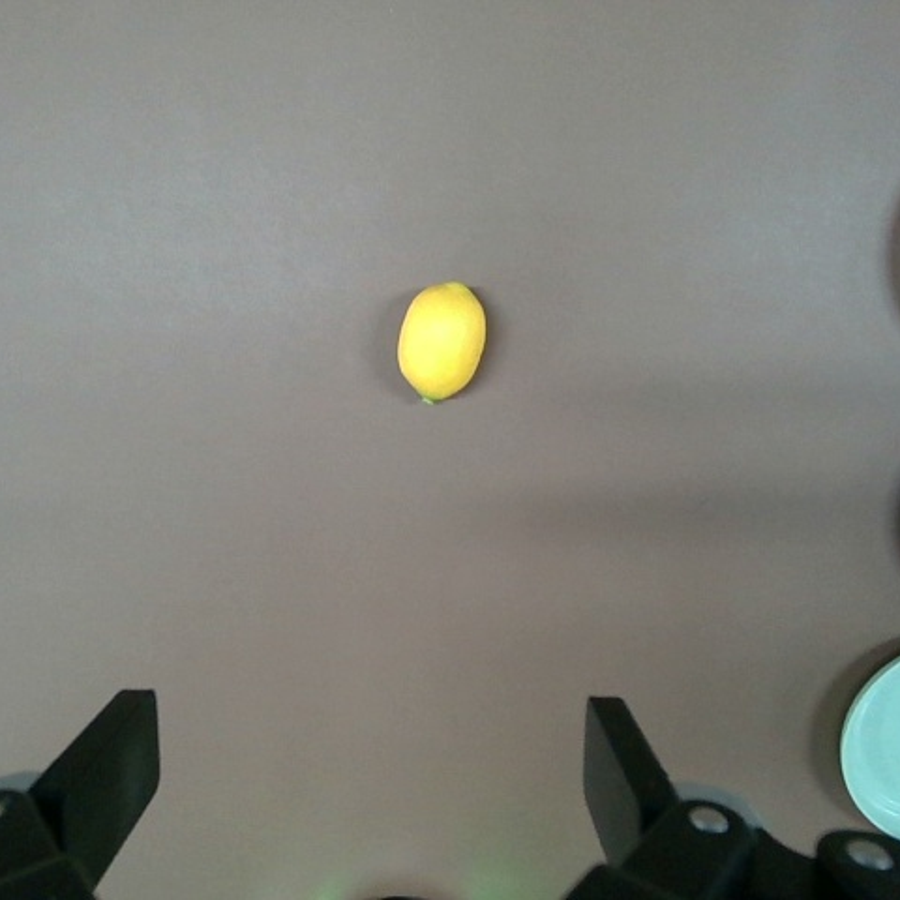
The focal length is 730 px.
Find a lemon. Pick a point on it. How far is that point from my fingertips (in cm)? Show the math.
Where the fingertips would meet: at (372, 732), depth ≈ 16.4 cm
Lemon: at (443, 332), depth ≈ 51.8 cm
Forward = object depth - fingertip depth = 51.8 - 16.4 = 35.4 cm
Right of the fingertips ≈ 2.8 cm
Down from the fingertips ≈ -15.1 cm
Distance = √(forward² + right² + down²) = √(35.4² + 2.8² + (-15.1)²) = 38.6 cm
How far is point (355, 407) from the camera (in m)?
0.59
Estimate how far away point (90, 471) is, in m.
0.61
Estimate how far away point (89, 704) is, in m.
0.65
